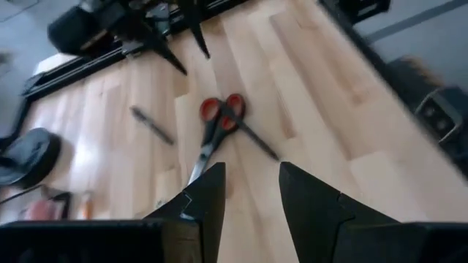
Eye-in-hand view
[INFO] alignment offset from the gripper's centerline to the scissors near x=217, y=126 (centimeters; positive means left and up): [+4.0, -6.2]
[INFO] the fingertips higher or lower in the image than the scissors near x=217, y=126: lower
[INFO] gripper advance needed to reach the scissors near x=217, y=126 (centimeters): 26.1
